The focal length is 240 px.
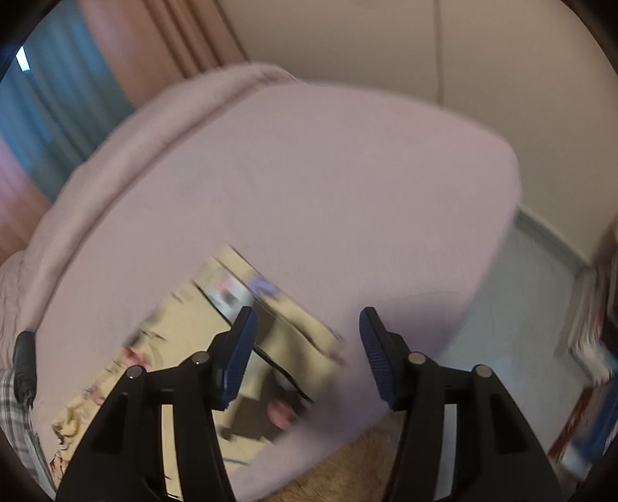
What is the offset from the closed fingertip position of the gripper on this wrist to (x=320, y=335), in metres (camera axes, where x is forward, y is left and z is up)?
(0.052, -0.007, -0.027)

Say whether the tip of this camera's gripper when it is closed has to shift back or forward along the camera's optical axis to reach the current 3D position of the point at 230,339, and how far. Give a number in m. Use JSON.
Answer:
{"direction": "back", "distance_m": 0.037}

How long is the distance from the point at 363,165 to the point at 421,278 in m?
0.156

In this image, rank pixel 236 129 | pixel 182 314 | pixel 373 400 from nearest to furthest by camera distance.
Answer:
pixel 373 400 < pixel 182 314 < pixel 236 129

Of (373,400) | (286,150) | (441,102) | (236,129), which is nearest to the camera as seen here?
(373,400)

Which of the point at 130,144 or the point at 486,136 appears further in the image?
the point at 130,144

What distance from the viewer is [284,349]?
0.597 feet

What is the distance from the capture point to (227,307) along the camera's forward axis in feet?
0.701

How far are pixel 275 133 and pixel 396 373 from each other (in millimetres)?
396

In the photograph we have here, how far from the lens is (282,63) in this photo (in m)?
0.858

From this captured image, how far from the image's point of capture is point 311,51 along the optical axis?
2.312 feet

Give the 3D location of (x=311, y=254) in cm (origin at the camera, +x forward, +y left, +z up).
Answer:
(22.2, -0.1, 0.1)

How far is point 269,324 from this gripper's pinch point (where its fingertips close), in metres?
0.080

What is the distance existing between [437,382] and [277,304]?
0.521 feet

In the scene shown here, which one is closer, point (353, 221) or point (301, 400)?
point (301, 400)

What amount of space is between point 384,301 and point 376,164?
6.64 inches

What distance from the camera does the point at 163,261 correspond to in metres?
0.277

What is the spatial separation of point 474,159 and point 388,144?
118 mm

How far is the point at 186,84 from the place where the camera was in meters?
0.728

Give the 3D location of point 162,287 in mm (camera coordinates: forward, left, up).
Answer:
(252, 185, -39)

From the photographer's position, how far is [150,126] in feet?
1.533

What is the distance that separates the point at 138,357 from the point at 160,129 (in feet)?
1.812

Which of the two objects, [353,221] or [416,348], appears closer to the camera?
[416,348]

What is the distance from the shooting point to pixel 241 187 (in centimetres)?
30.5

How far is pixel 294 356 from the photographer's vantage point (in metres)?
0.177

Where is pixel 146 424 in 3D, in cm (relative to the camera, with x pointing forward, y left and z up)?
(4.6, 5.2, -5.3)

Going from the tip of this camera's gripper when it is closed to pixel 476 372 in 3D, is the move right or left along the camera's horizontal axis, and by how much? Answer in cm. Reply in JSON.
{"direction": "right", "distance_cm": 6.0}
